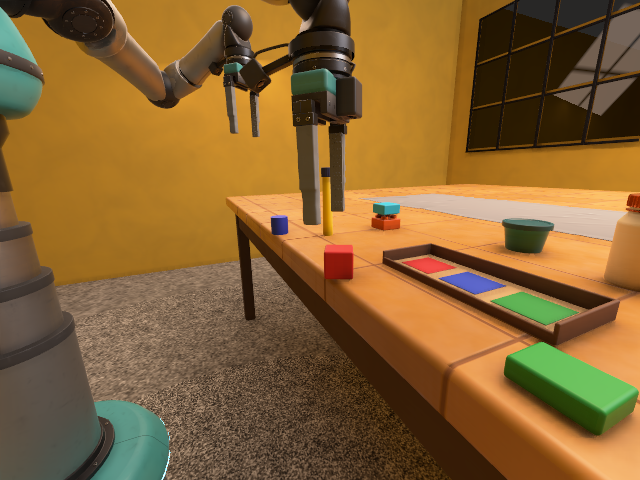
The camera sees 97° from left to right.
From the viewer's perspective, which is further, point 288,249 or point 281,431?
point 281,431

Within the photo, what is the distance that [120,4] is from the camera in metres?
2.101

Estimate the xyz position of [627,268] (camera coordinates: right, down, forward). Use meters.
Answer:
(0.365, 0.034, 0.335)

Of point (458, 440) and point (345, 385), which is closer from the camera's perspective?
point (458, 440)

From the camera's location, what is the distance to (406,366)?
258 mm

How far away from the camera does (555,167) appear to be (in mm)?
2633

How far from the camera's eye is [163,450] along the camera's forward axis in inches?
22.24

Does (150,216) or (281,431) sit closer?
(281,431)

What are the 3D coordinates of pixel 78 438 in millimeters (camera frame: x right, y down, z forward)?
(-403, 332, 472)

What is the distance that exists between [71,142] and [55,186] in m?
0.362

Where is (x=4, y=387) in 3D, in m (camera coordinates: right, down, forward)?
(-0.433, 0.202, 0.387)

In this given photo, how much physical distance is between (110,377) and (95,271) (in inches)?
60.12

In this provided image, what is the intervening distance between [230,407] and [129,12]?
2.806 m

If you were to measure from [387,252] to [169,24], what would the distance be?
2.817 m

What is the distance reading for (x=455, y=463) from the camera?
284mm

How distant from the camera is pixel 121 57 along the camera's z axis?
561 mm

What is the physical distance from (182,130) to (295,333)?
1996mm

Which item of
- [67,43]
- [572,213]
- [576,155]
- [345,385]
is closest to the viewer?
[572,213]

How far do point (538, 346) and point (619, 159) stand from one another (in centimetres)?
308.2

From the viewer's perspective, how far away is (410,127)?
11.063 feet

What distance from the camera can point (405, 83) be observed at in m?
3.215

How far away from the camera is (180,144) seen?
2.453m

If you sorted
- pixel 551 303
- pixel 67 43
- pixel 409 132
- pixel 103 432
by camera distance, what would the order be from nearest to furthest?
pixel 551 303
pixel 103 432
pixel 67 43
pixel 409 132
